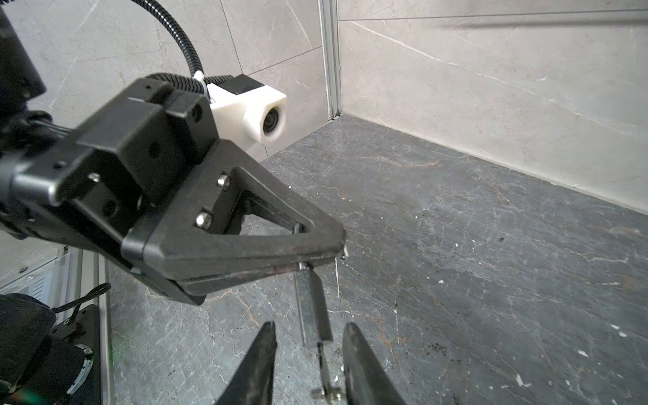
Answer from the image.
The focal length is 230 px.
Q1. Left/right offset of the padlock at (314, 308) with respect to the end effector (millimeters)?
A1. right 3 mm

